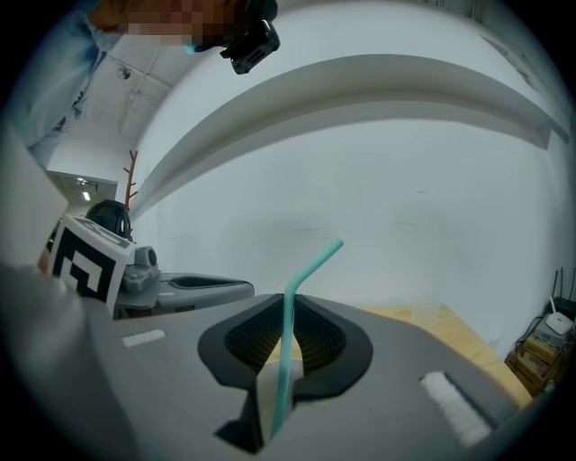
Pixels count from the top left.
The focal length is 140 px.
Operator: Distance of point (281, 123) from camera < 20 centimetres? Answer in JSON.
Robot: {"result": false}
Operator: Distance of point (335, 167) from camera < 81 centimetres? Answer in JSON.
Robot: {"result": true}
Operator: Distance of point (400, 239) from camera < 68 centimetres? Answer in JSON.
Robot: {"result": true}
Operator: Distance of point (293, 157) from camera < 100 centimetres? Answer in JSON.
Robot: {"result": true}
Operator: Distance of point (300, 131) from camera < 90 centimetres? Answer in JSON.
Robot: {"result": true}
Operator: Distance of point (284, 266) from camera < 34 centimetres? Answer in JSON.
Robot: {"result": false}
